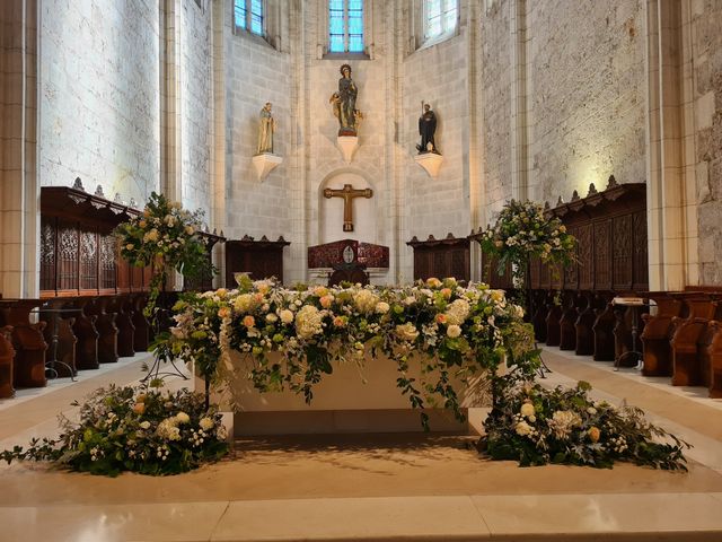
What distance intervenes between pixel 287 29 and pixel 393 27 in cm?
328

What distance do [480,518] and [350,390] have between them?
1.53 metres

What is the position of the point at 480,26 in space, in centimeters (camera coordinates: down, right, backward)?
(-666, 324, -1744)

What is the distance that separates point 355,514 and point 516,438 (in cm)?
140

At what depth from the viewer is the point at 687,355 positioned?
6.81 m

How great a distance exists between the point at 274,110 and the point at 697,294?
48.6 feet

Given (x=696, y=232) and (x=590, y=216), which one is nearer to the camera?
(x=696, y=232)

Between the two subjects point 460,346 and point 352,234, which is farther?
point 352,234

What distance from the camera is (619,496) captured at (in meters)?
3.18

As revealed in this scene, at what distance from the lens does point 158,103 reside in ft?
44.3

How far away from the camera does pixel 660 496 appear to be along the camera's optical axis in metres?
3.18

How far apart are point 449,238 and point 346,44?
747 cm

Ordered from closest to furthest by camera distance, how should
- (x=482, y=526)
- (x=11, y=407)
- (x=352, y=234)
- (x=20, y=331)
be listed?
(x=482, y=526), (x=11, y=407), (x=20, y=331), (x=352, y=234)

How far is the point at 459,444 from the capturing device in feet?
14.2

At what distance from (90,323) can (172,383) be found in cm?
235

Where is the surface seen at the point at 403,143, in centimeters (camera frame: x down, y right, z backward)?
(-390, 130, -1966)

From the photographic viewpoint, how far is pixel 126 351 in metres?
10.4

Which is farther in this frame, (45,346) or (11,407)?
(45,346)

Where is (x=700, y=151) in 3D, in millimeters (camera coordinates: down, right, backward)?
(-1449, 4128, -7789)

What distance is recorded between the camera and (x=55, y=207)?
8336 mm

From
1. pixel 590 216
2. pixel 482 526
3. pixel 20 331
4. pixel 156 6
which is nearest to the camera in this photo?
pixel 482 526

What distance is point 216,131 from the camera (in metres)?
17.6
